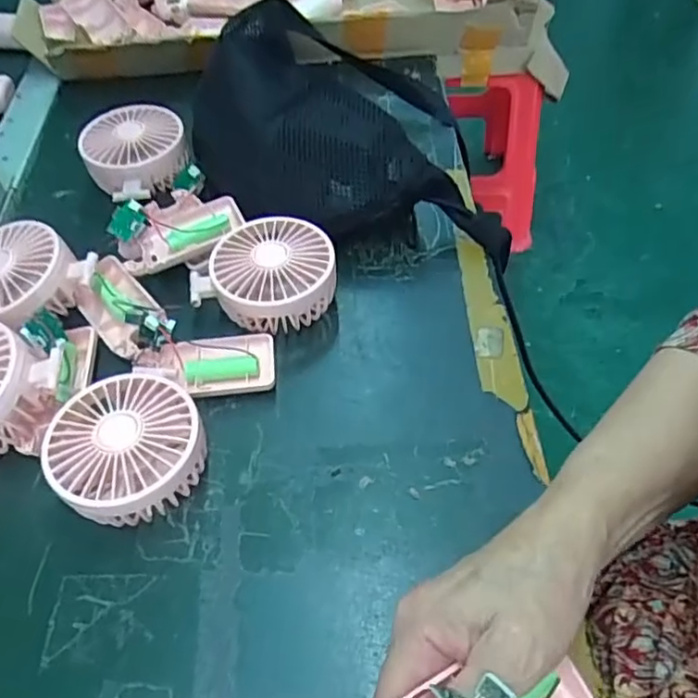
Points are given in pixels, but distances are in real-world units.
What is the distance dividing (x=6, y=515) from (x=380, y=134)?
355 millimetres

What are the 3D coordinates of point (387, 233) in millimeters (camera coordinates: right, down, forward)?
(32, -94, 521)

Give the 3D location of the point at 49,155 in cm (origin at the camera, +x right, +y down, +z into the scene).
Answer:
(-28.9, -18.7, 62.0)

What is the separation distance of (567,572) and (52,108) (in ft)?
2.13

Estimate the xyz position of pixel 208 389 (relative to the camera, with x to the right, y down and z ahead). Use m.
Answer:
(-0.092, 0.027, 0.413)

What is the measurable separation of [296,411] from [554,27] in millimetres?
1558

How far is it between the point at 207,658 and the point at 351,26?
0.59 meters

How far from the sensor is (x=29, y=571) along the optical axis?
35.3cm

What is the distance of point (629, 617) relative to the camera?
1.098 ft

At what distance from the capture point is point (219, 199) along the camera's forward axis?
1.657 feet

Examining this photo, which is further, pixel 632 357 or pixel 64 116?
pixel 632 357

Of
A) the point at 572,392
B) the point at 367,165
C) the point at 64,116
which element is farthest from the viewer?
the point at 572,392

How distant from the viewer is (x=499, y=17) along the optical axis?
0.67 metres

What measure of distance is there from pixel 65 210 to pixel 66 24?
0.912ft

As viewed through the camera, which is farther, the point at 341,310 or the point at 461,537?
the point at 341,310

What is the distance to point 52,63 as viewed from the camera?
0.65 meters

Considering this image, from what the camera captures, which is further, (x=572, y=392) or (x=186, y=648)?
(x=572, y=392)

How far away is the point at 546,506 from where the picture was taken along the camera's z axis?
26.5cm

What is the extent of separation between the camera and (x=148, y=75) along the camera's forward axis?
25.78 inches

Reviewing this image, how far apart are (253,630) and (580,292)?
1.37 metres

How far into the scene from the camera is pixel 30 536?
0.37 meters

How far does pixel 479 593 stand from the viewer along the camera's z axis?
0.24 meters

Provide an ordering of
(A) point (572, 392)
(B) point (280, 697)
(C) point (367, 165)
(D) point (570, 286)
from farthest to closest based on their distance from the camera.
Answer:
(D) point (570, 286), (A) point (572, 392), (C) point (367, 165), (B) point (280, 697)
